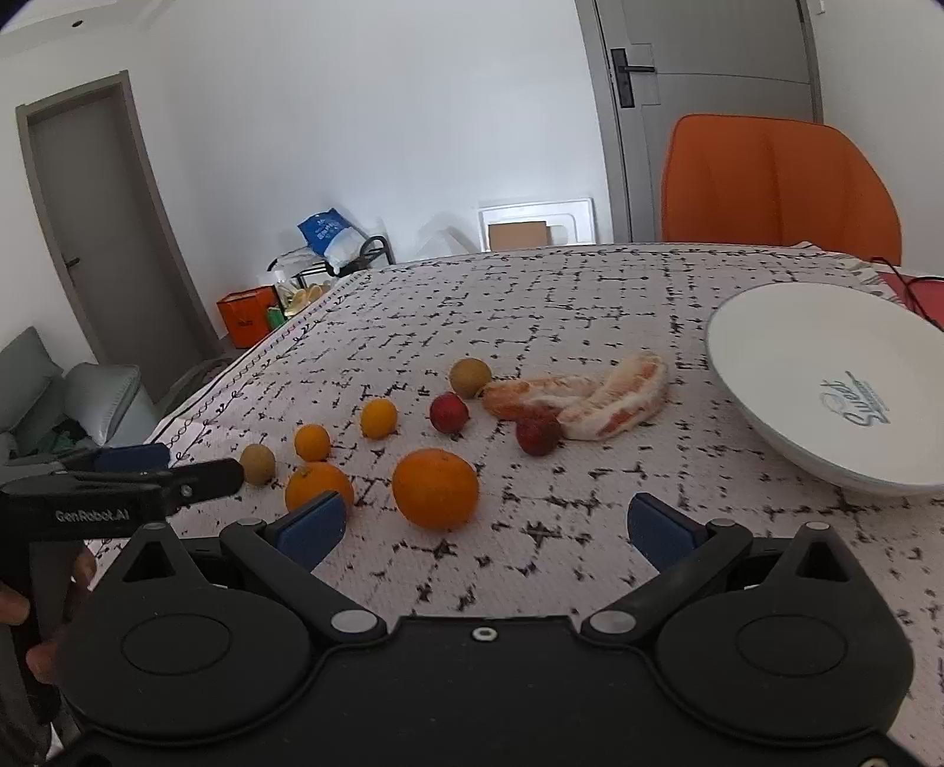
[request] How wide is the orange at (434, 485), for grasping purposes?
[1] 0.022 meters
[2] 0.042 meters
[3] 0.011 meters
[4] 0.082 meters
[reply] 2
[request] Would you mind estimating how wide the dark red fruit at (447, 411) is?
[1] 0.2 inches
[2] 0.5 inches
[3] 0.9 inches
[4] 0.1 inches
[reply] 3
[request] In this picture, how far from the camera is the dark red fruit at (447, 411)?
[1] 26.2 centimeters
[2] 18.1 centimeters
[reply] 1
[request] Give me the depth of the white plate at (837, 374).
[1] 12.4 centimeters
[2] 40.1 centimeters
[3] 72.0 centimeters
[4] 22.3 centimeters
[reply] 4
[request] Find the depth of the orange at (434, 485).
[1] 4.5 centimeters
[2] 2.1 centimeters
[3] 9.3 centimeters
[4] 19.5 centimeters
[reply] 4
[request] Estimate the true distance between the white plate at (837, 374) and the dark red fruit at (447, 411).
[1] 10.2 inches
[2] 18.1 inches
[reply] 1
